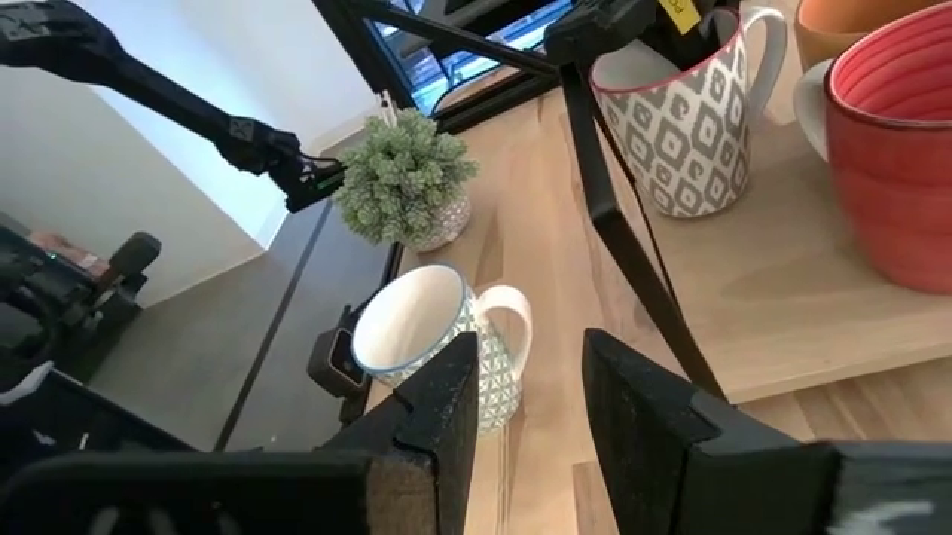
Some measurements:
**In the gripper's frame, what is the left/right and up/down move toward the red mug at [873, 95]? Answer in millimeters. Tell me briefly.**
Move 166 millimeters to the right and 53 millimeters up.

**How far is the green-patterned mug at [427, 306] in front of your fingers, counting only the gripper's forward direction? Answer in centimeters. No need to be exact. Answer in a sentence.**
Counting only the direction the gripper points, the green-patterned mug at [427, 306] is ahead of the jaw tips by 21 centimeters.

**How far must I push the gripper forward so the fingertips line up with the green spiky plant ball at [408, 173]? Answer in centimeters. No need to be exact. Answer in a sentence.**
The forward offset of the green spiky plant ball at [408, 173] from the gripper's fingertips along the gripper's axis is 36 centimeters.

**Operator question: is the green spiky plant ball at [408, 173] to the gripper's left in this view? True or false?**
true

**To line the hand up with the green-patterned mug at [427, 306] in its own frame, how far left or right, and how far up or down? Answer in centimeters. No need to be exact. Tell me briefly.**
Go 5 centimeters to the left and 9 centimeters down.

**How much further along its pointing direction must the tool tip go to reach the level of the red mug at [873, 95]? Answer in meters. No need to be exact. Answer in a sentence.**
The along-axis distance from the fingertips to the red mug at [873, 95] works out to 0.14 meters.

